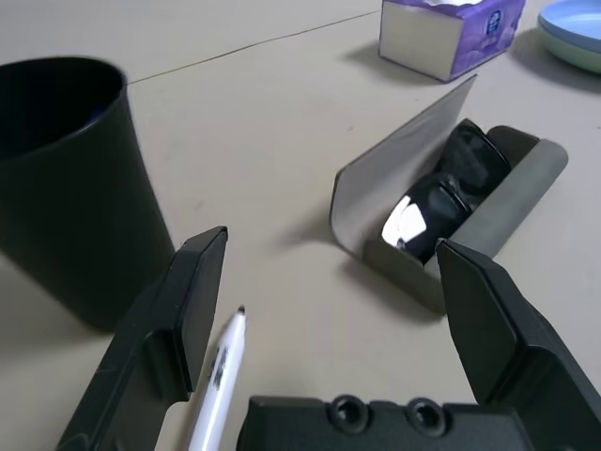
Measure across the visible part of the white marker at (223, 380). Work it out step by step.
True span ≈ 1.2 cm
Endpoints: (210, 377), (235, 384)
Apparent span = √((235 - 210)² + (384 - 377)²) = 26 px
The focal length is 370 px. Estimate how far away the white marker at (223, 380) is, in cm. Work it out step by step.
Depth = focal length × true span / apparent span = 370 × 1.2 / 26 = 17.1 cm
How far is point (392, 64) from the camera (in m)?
0.42
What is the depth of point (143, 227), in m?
0.18
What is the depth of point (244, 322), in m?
0.20
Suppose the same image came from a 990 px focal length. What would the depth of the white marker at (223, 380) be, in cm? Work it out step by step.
Depth = focal length × true span / apparent span = 990 × 1.2 / 26 = 45.7 cm
